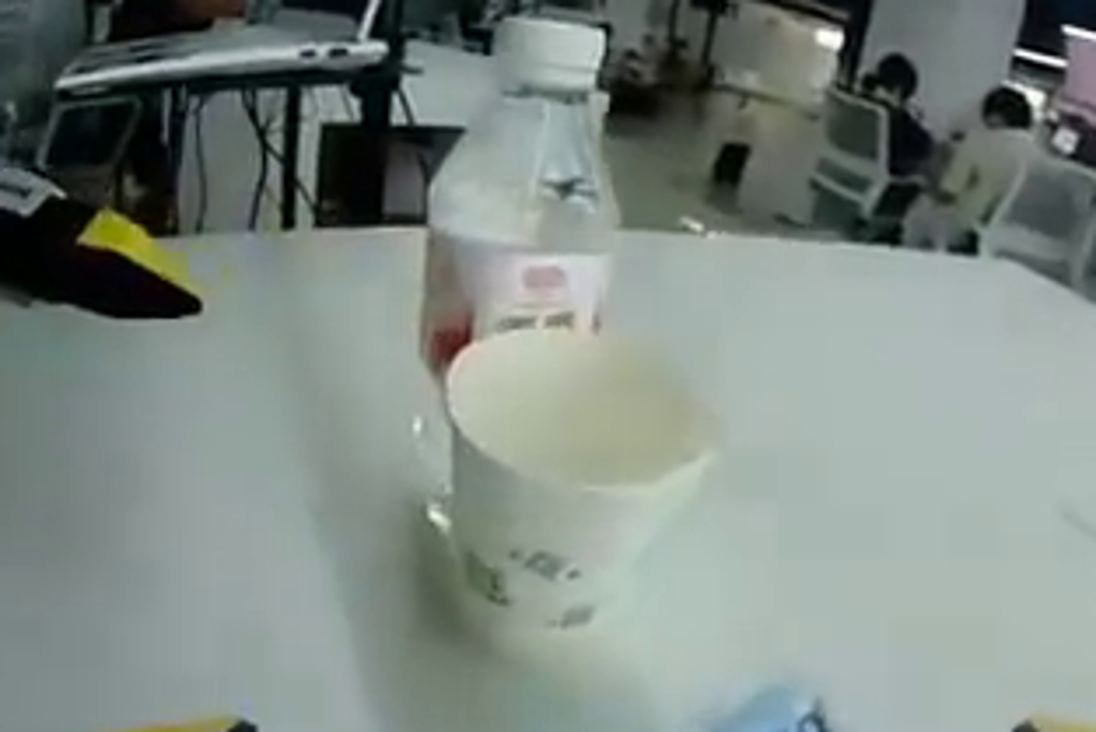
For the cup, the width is 6.1 centimeters.
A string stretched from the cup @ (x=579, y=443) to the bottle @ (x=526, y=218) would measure 7.0 centimeters.
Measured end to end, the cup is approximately 8.8 centimeters.
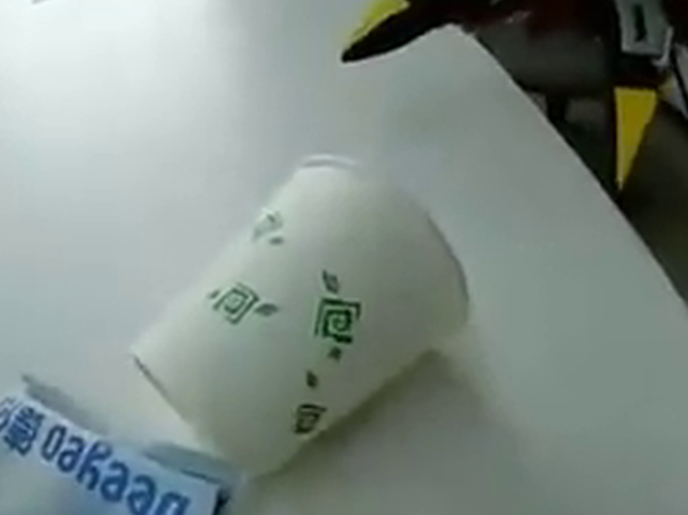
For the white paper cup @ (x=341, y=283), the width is 5.9 centimeters.
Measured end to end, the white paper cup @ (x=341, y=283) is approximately 8.6 centimeters.
